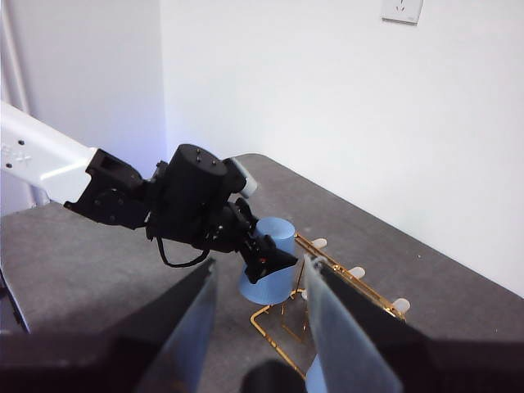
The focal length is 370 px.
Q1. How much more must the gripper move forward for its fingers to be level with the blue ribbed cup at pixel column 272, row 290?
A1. 33.2 cm

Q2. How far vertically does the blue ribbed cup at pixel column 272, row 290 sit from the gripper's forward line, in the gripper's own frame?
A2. Down by 24.1 cm

